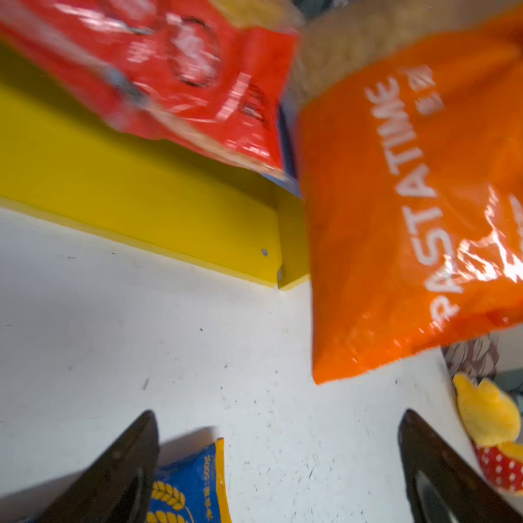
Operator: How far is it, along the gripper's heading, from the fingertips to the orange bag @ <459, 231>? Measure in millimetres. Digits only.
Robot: 67
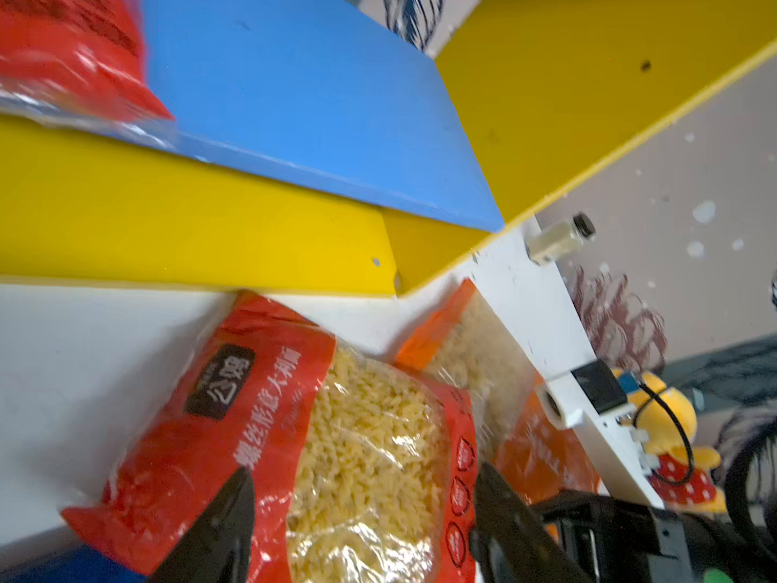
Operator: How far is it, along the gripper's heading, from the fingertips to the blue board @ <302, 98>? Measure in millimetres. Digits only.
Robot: 171
